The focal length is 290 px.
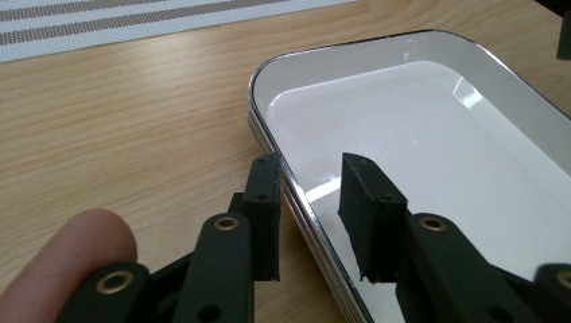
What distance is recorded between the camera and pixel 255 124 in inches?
4.32

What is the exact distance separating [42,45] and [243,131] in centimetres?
12.6

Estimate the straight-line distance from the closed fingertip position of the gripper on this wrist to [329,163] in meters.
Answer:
0.023

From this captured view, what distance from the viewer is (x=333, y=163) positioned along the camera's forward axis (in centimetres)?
13.4

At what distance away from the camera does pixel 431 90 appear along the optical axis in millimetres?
184

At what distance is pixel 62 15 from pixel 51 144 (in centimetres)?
10.2

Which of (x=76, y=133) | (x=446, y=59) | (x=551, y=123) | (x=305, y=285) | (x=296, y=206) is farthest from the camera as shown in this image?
(x=446, y=59)

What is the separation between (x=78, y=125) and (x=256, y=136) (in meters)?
0.092

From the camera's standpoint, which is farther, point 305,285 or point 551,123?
point 551,123

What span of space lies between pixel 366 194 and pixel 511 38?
278 mm

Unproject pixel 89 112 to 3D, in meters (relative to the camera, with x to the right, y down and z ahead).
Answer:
(-0.098, -0.025, 0.145)

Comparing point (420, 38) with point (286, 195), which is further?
point (420, 38)

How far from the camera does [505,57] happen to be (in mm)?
236

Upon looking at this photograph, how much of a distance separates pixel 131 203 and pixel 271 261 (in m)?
0.079

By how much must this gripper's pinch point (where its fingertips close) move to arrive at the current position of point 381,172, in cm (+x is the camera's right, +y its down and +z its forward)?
(1.8, -0.4, -3.0)

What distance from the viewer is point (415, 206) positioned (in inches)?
5.34

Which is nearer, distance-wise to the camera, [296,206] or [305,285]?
[296,206]

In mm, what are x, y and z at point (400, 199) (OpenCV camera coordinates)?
(28, 9, 70)

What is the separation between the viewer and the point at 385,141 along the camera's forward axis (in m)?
0.159

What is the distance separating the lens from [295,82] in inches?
6.22

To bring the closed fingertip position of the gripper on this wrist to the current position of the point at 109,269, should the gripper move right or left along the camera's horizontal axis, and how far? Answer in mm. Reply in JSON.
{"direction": "left", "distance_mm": 43}

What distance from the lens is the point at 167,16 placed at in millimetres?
196

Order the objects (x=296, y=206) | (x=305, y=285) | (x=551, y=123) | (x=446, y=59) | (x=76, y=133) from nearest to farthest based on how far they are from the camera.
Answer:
1. (x=296, y=206)
2. (x=305, y=285)
3. (x=76, y=133)
4. (x=551, y=123)
5. (x=446, y=59)

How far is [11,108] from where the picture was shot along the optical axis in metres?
0.139

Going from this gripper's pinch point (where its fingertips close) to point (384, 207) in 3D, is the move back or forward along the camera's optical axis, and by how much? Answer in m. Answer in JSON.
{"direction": "back", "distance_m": 0.044}

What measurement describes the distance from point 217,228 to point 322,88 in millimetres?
124

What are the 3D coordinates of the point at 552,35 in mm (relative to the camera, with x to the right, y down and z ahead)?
(246, -116, 268)
